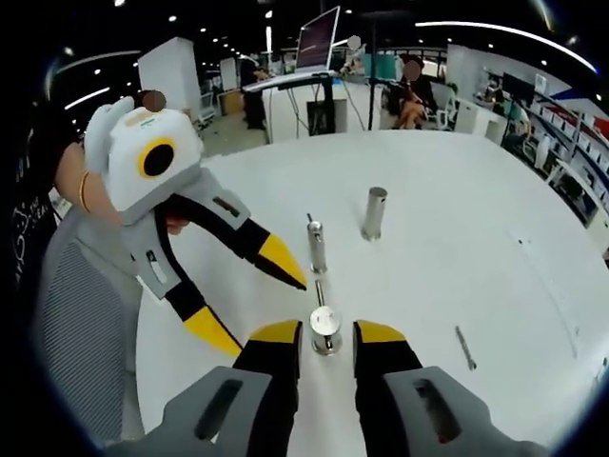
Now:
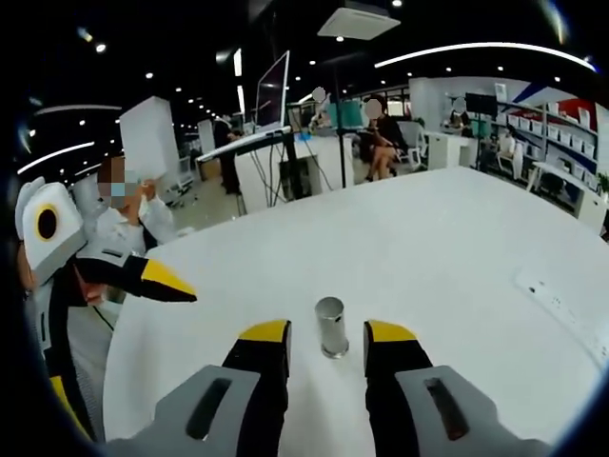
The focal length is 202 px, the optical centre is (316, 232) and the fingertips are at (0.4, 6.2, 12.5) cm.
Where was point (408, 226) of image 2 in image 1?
[427, 169]
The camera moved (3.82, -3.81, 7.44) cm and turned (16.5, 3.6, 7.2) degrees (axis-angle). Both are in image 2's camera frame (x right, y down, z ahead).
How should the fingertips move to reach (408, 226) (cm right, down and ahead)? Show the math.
In image 1: (427, 169)
Lens distortion: too large to triangulate
Depth by eye: about 32.9 cm
Right of the camera: about 16.2 cm
Down from the camera: about -1.2 cm
Offset = (right, down, depth) - fingertips = (16.2, -1.2, 32.9) - (0.4, 6.2, 12.5) = (15.8, -7.4, 20.4) cm
Would closing now pinch that exact spot? no
